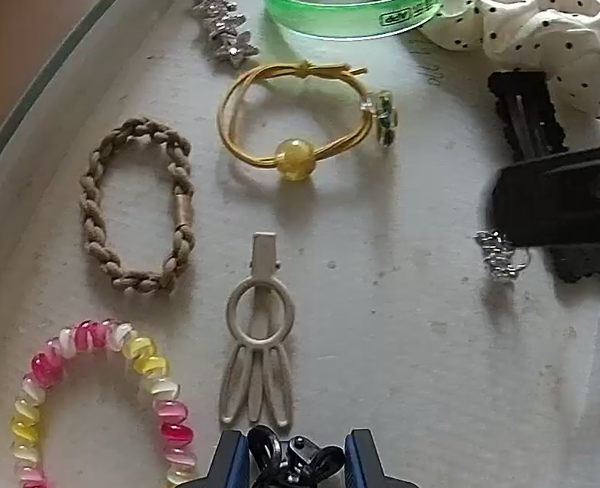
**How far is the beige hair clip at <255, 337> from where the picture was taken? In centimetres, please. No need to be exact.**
13 centimetres.

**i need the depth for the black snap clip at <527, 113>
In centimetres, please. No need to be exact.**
15 centimetres.

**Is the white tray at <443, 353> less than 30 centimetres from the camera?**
Yep.

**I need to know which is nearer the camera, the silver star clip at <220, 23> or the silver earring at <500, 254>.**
The silver earring.

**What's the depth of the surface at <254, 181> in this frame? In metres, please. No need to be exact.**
0.15 metres.

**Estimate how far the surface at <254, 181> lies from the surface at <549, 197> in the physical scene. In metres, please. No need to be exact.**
0.09 metres.

